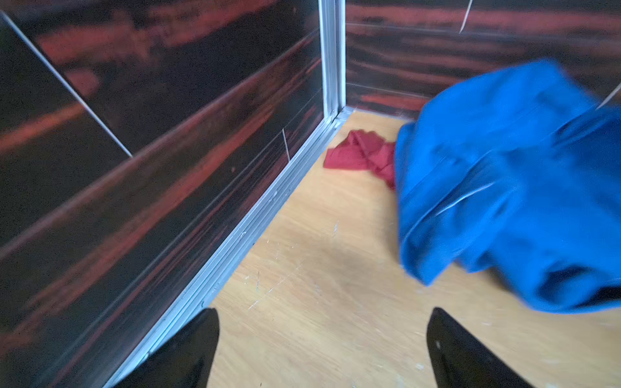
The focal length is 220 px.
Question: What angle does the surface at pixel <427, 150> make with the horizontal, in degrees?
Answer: 5

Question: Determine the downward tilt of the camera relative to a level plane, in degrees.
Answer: 48

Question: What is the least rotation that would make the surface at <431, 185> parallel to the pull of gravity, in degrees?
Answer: 68

